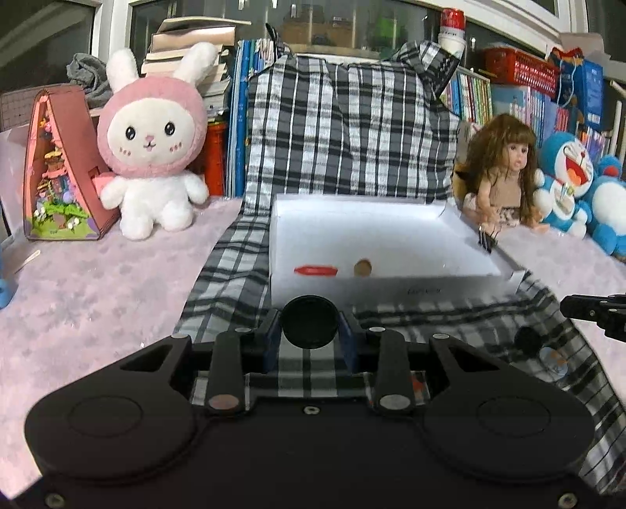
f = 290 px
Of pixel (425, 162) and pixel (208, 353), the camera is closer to pixel (208, 353).
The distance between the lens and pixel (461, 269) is 34.5 cm.
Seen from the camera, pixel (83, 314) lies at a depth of 22.9 cm.
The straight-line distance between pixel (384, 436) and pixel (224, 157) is 51.7 cm.
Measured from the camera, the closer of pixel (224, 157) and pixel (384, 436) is pixel (384, 436).
